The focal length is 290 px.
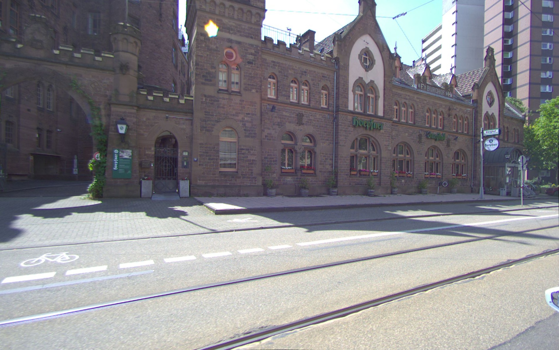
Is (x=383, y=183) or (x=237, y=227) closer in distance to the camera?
(x=237, y=227)

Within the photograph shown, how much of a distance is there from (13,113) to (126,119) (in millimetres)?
12760

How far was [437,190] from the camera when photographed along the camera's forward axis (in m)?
23.8

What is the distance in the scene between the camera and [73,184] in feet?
53.0

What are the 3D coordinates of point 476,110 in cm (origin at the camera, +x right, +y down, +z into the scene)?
(1846, -603, 2714)

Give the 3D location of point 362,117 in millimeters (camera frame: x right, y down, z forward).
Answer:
(5460, -3855, 19415)

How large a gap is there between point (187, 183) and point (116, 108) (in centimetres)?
444

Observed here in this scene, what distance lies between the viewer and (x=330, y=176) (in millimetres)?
18117

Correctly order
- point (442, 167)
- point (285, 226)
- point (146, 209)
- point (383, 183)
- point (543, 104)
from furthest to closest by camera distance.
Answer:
point (543, 104) → point (442, 167) → point (383, 183) → point (146, 209) → point (285, 226)

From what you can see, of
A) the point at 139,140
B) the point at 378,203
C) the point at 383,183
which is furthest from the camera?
the point at 383,183

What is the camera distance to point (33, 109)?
2093cm

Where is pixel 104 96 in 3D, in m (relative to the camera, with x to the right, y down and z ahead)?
(-7.97, -3.48, 12.92)

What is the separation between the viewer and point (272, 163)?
53.9ft

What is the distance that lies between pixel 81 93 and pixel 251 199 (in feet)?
28.3

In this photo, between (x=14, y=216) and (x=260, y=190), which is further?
(x=260, y=190)

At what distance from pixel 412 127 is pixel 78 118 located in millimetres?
29160

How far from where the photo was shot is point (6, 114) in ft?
61.5

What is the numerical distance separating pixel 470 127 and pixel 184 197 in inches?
1064

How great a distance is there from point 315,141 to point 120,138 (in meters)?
10.7

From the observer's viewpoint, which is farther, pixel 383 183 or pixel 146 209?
pixel 383 183

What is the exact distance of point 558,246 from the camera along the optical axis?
6.60 meters

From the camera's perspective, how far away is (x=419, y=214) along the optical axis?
12552 millimetres

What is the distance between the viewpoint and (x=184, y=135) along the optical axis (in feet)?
46.9
